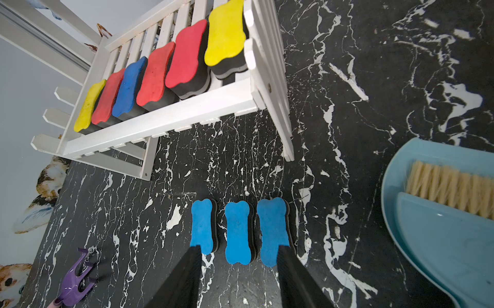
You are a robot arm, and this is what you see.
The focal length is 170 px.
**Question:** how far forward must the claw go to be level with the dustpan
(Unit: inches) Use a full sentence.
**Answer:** The forward distance from the fingertips along the gripper's axis to the dustpan is 1.7 inches.

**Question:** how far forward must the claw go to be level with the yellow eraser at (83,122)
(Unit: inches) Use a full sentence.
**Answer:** The forward distance from the fingertips along the gripper's axis to the yellow eraser at (83,122) is 5.7 inches.

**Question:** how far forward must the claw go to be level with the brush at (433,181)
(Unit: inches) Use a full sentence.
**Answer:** The forward distance from the fingertips along the gripper's axis to the brush at (433,181) is 3.1 inches.

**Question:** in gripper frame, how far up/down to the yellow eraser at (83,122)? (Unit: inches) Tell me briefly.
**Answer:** Move 1.1 inches up.

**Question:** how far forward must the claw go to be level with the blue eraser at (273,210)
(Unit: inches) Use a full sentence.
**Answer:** The forward distance from the fingertips along the gripper's axis to the blue eraser at (273,210) is 4.0 inches.

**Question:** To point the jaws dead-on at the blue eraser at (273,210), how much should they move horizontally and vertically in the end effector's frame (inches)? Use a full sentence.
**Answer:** The gripper should go 1.6 inches to the right and 2.5 inches down.

